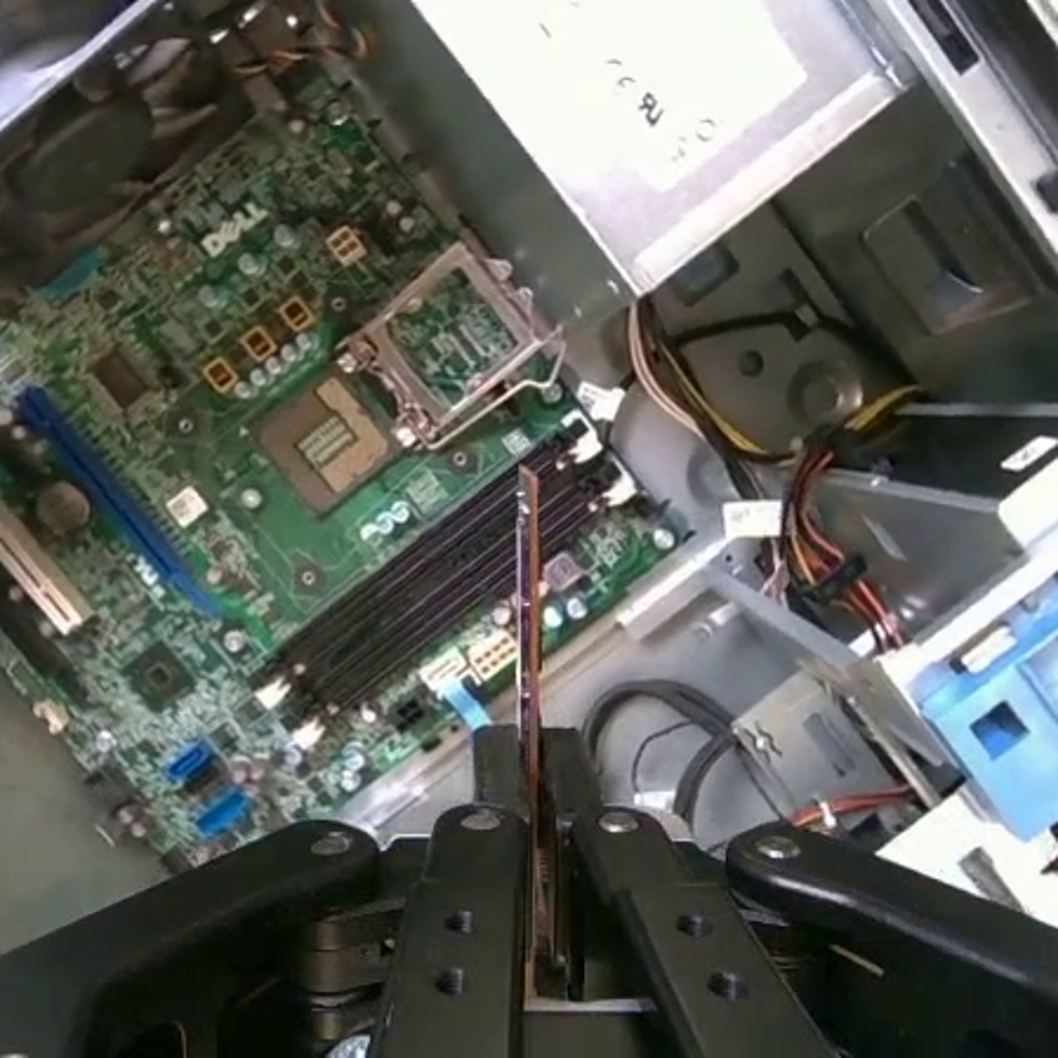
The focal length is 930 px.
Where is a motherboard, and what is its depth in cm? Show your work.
Position in the image: (196, 479)
Edges: (9, 677), (514, 289)
Span in the image = √((514 - 9)² + (677 - 289)²) = 637 px
True span ≈ 24.8 cm
Distance = focal length · true span / span in the image = 930 · 24.8 / 637 = 36.2 cm
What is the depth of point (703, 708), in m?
0.379
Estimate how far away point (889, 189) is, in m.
0.268
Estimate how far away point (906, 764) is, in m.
0.281
